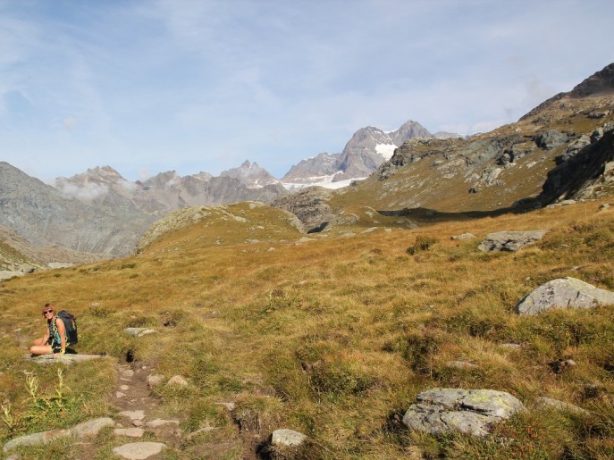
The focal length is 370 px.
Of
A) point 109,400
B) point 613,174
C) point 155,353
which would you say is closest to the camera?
point 109,400

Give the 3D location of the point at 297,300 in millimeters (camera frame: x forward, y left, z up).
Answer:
(18751, 491, -3625)

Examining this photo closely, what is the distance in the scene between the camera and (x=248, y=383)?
11203 millimetres

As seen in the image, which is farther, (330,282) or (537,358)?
(330,282)

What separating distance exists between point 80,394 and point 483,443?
11308mm

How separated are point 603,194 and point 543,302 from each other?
144 feet

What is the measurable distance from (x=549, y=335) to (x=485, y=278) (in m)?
6.75

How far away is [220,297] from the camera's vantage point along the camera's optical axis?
994 inches

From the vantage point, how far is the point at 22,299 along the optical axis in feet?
114

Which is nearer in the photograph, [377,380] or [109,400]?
[377,380]

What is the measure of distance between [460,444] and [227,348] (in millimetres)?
10474

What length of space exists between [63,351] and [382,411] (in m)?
14.2

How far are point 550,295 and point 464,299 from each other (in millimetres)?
2982

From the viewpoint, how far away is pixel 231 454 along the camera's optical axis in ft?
26.6

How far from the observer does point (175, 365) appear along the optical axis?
13352mm

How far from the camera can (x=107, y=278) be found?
1680 inches

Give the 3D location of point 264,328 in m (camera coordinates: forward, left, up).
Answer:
(16.33, 1.86, -4.38)

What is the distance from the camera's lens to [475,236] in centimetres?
2793

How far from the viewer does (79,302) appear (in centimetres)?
3093

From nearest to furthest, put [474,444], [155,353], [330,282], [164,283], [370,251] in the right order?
[474,444] → [155,353] → [330,282] → [370,251] → [164,283]

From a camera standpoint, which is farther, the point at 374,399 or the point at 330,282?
the point at 330,282

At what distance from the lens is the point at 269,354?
1279cm

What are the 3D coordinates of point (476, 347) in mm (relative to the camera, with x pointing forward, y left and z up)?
(9355, -4397, -3057)
